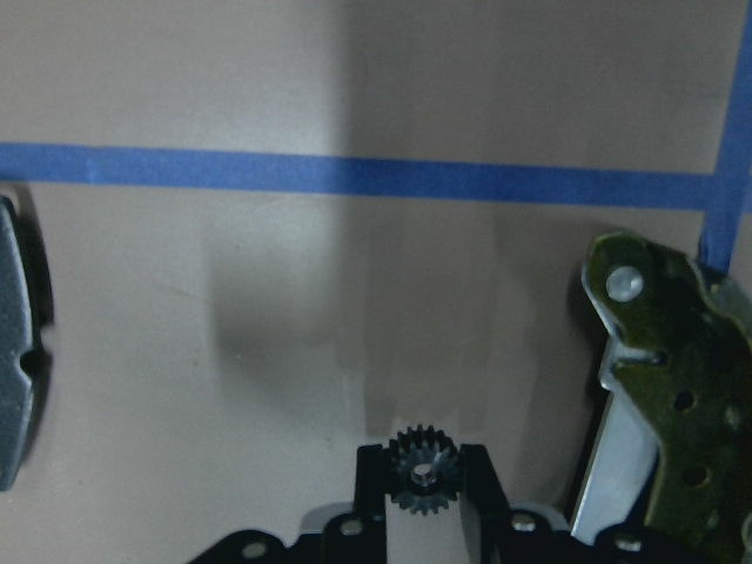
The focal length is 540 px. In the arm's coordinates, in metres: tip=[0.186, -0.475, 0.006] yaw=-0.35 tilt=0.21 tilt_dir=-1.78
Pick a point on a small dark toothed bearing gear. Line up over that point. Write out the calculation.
Small dark toothed bearing gear: pixel (424, 457)
Spot straight below the gripper: (421, 479)
Offset right in the picture ≈ 0.000 m
Offset up in the picture ≈ 0.014 m
Picture right, in the arm's axes = (cos(yaw), sin(yaw)) = (cos(-0.35), sin(-0.35)) = (0.939, -0.343)
Picture up, in the arm's axes = (-sin(yaw), cos(yaw)) = (0.343, 0.939)
Move = offset right · picture right + offset up · picture up = 0.000 · (0.939, -0.343) + 0.014 · (0.343, 0.939) = (0.005, 0.013) m
New position = tip + move = (0.186, -0.475) + (0.005, 0.013) = (0.191, -0.462) m
Distance to move = √(0.005² + 0.013²) = 0.014 m
Lined up already (within 0.02 m)? 0.014 < 0.02, so yes
